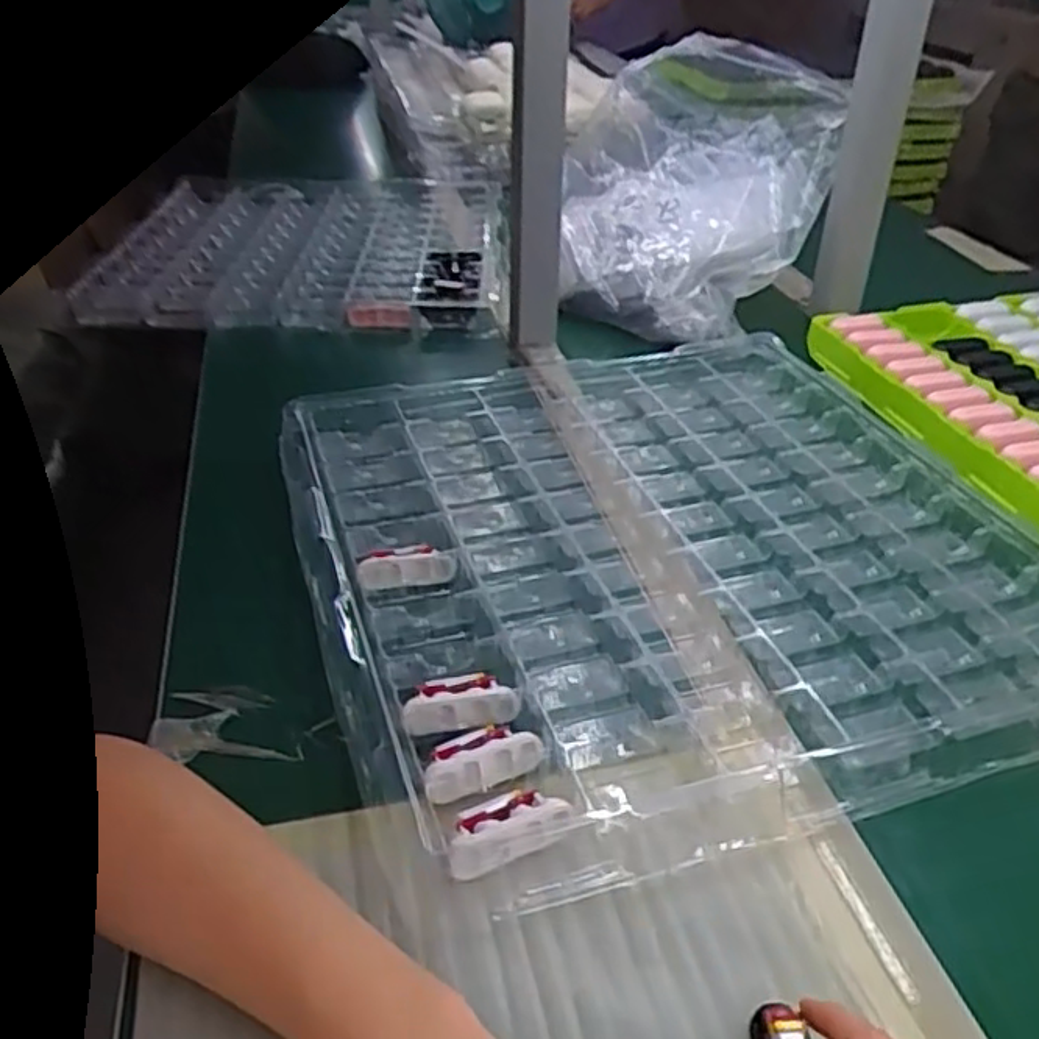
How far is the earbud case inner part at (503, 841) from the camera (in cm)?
42.5
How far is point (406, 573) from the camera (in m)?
0.582
